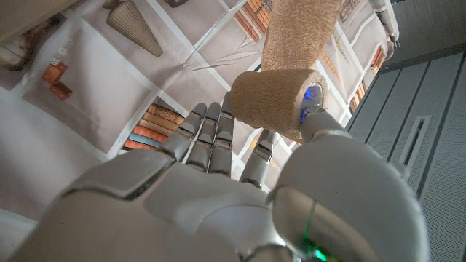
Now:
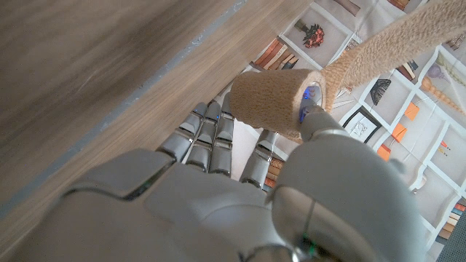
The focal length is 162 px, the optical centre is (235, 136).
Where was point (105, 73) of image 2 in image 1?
out of view
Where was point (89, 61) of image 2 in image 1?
out of view
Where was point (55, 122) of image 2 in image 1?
out of view
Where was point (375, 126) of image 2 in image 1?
hidden
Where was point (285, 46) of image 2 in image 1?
out of view
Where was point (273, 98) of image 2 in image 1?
moved
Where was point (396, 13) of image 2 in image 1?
out of view
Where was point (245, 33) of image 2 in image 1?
out of view
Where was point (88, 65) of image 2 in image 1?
out of view
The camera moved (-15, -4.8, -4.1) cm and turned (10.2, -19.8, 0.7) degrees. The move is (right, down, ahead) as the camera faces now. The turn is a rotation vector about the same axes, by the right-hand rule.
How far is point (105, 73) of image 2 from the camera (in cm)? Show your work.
Match in image 1: out of view, so can't triangulate
Depth by eye ≈ 17.2 cm
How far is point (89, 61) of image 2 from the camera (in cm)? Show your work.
Match in image 1: out of view, so can't triangulate
Depth by eye ≈ 15.1 cm
